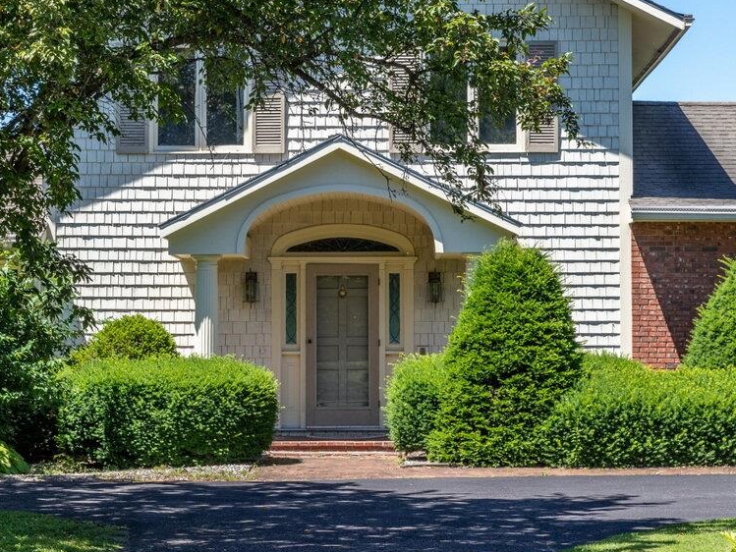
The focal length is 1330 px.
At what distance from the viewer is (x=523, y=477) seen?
14.8 meters

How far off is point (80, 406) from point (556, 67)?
25.1 feet

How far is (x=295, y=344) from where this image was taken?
19220 millimetres

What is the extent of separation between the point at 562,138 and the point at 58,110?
10.6 meters

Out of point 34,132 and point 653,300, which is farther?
point 653,300

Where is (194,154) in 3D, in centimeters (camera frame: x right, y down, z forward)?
(-242, -169, 1845)

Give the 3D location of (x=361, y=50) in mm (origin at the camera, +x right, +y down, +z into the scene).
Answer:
(-57, -1889, 11114)

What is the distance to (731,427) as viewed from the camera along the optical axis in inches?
606

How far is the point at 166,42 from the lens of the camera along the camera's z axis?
33.9 feet

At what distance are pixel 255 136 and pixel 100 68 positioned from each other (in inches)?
355

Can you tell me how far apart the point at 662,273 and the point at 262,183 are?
564 centimetres

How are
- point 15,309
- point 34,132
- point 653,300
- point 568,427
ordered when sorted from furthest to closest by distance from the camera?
1. point 653,300
2. point 568,427
3. point 15,309
4. point 34,132

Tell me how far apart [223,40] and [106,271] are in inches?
334

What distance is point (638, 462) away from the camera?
15577 millimetres

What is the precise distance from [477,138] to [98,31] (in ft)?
12.4

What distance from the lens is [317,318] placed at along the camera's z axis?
19.3 metres

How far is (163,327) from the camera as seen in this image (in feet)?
59.7

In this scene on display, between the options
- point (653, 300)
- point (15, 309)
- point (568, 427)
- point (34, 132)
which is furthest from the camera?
point (653, 300)

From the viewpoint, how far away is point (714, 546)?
963cm

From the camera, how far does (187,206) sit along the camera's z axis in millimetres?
18432

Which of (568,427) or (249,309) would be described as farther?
(249,309)

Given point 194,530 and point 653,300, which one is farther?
point 653,300

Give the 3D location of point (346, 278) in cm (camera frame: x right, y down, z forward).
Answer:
(-31, 3, 1928)
